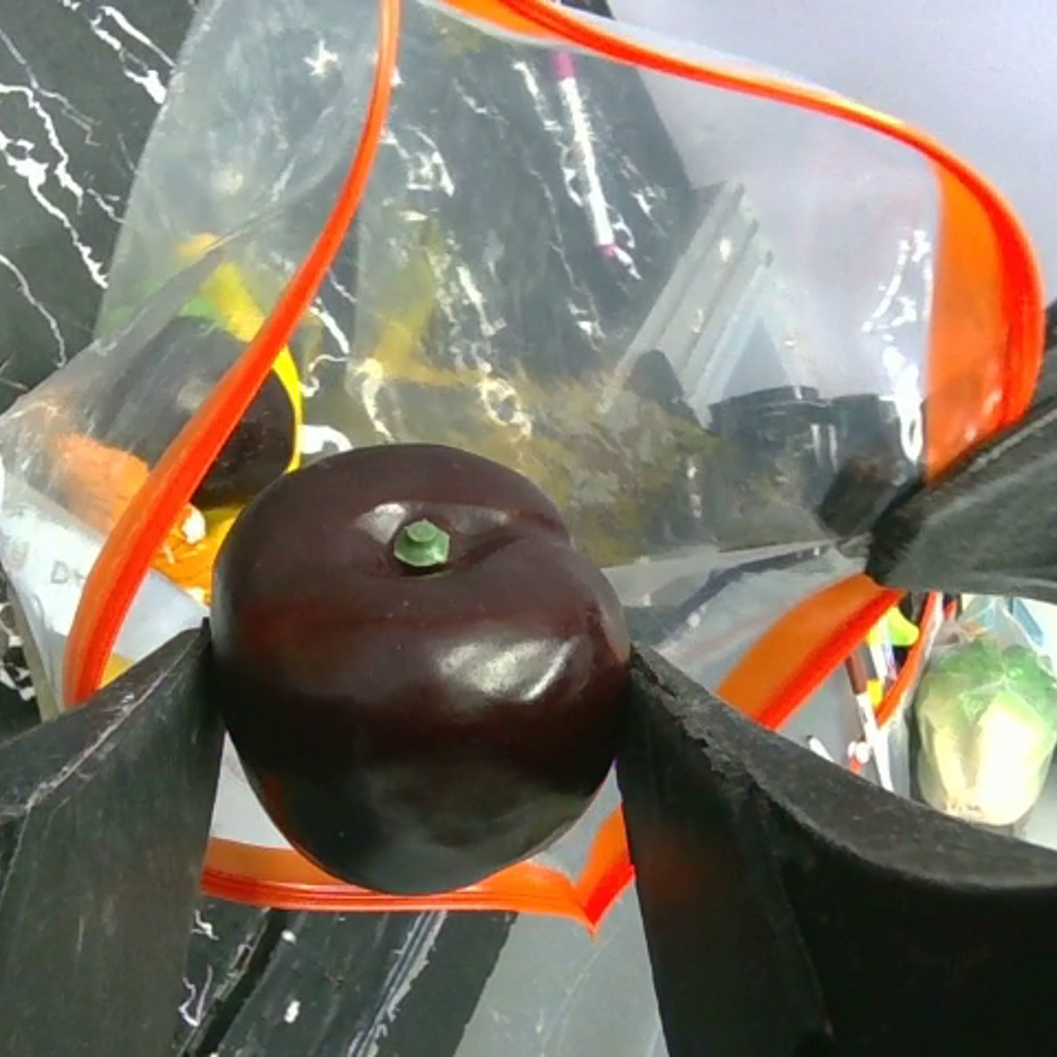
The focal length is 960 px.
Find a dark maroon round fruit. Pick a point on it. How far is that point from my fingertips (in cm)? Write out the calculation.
Where the fingertips would meet: pixel (417, 658), depth ≈ 14.9 cm
Dark maroon round fruit: pixel (417, 650), depth ≈ 11.7 cm
Ahead = object depth − fingertip depth = 11.7 − 14.9 = -3.2 cm
Right of the fingertips ≈ 0.0 cm
Down from the fingertips ≈ -0.5 cm
Distance = √(ahead² + right² + down²) = √((-3.2)² + 0.0² + (-0.5)²) = 3.2 cm
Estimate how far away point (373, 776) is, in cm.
11.9
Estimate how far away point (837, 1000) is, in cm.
6.6
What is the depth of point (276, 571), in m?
0.128
